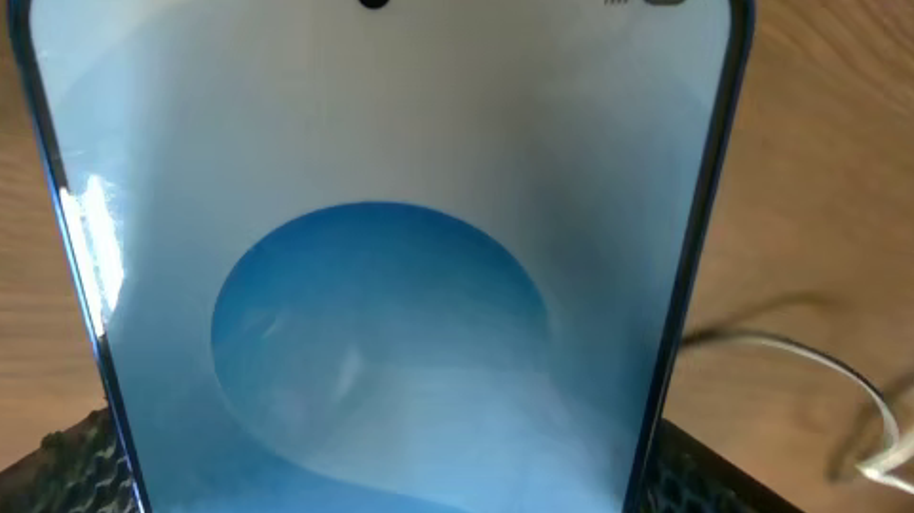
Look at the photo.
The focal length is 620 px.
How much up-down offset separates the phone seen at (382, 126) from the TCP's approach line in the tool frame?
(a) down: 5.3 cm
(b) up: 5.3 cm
b
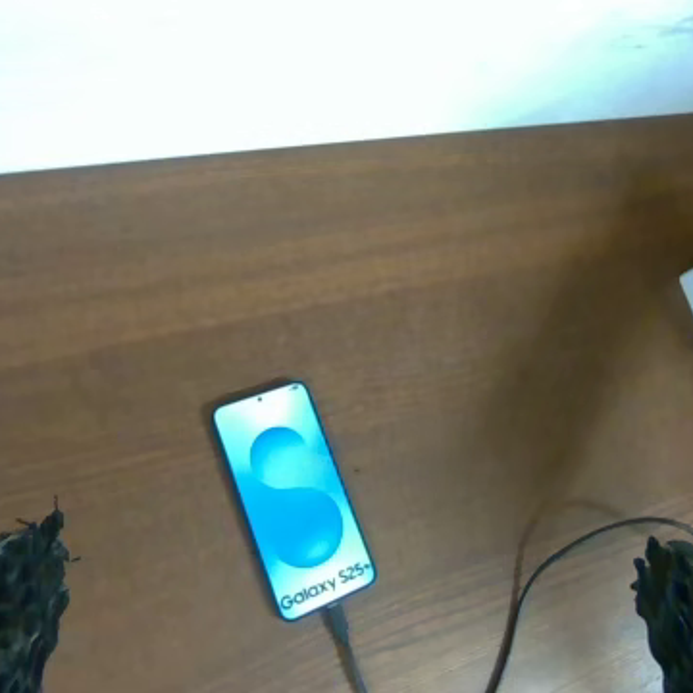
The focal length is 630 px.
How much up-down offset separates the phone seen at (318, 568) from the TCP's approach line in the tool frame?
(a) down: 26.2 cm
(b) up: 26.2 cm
a
